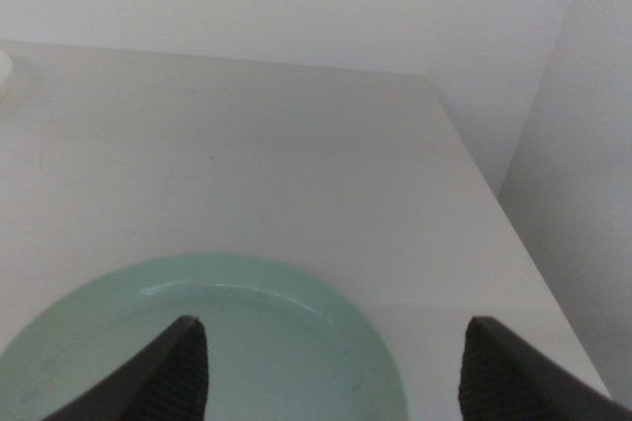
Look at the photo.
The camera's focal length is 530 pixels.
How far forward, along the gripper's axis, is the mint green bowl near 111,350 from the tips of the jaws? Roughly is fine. The mint green bowl near 111,350: 0.12 m.
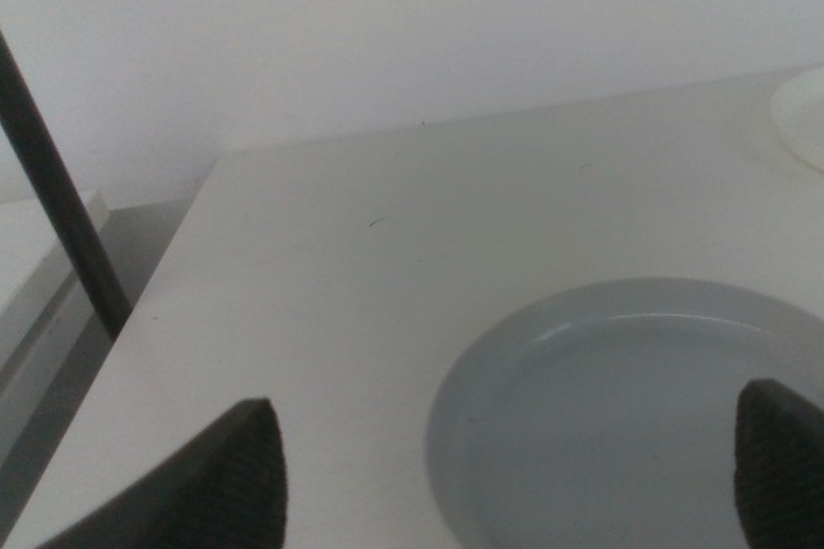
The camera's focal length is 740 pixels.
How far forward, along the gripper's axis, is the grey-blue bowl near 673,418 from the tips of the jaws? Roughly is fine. The grey-blue bowl near 673,418: 0.16 m.
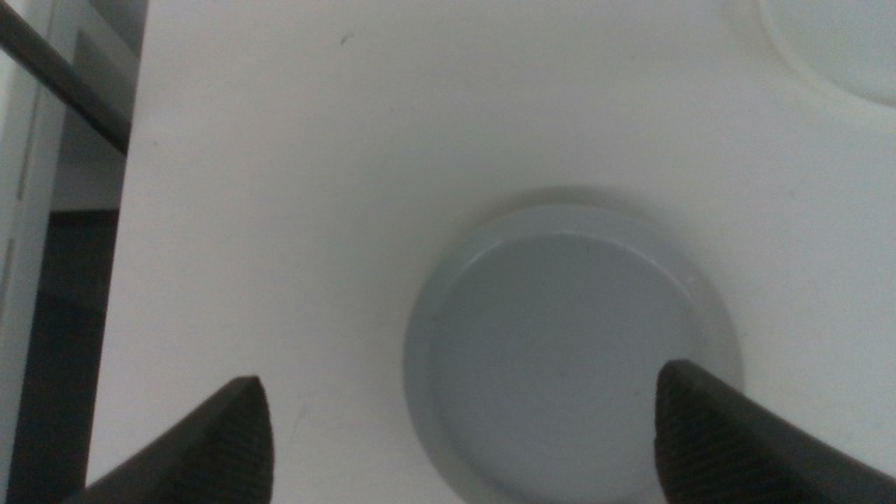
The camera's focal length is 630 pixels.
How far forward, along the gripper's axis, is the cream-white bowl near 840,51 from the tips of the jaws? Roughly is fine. The cream-white bowl near 840,51: 0.35 m.
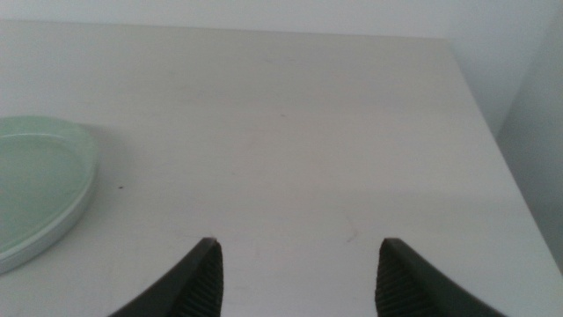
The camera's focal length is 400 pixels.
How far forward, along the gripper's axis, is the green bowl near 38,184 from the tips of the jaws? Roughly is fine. The green bowl near 38,184: 0.22 m.
